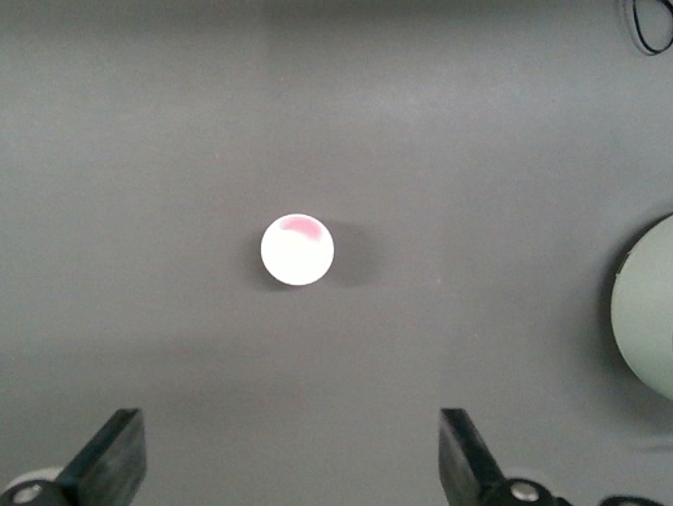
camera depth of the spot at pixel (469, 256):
24.6 in
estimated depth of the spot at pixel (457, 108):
23.6 in
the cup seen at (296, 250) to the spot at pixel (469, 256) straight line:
8.5 in
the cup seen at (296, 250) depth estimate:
22.4 in
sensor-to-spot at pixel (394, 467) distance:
26.0 in
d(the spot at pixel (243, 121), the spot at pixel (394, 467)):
18.9 in
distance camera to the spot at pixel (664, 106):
23.8 in
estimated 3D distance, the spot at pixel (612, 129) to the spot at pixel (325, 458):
21.3 in
